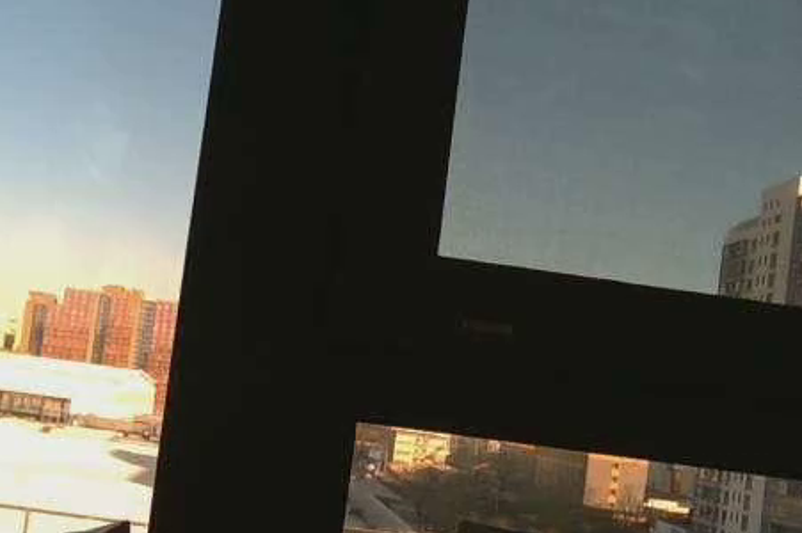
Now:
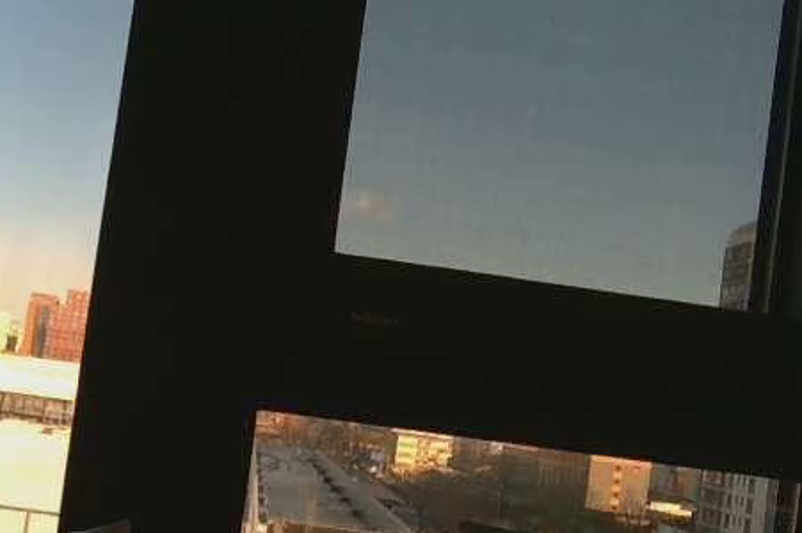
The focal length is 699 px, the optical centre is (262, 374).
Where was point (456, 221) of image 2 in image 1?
[555, 223]
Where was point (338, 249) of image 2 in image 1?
[440, 252]
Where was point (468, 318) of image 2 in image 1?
[577, 326]
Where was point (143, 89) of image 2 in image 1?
[232, 85]
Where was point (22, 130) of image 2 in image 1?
[97, 127]
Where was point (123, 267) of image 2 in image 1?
[213, 272]
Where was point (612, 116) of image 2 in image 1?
[718, 113]
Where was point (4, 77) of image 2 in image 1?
[78, 71]
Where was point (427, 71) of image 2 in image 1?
[526, 66]
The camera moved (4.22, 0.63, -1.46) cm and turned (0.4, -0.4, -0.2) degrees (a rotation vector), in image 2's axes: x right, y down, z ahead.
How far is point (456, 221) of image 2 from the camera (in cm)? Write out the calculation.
Match in image 1: (555, 223)
Lens distortion: small
With the camera's turn undone = (555, 223) rotated by (-0.4, 0.4, 0.2) degrees = (561, 229)
Parallax in x = 561 - 456 = 105 px
Pixels from centre = 561 - 262 = 299 px
Depth = (focal length * move right - pixels from centre * move ahead) / parallax = (699 * 4.22 - 299 * (-1.46)) / 105 = (2949.78 - (-436.54)) / 105 = 3386.32 / 105 = 32.3 cm
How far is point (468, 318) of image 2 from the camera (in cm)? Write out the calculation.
Match in image 1: (577, 326)
Lens distortion: small
With the camera's turn undone = (577, 326) rotated by (-0.4, 0.4, 0.2) degrees = (583, 332)
Parallax in x = 583 - 468 = 115 px
Pixels from centre = 583 - 262 = 321 px
Depth = (focal length * move right - pixels from centre * move ahead) / parallax = (699 * 4.22 - 321 * (-1.46)) / 115 = (2949.78 - (-468.66)) / 115 = 3418.44 / 115 = 29.7 cm
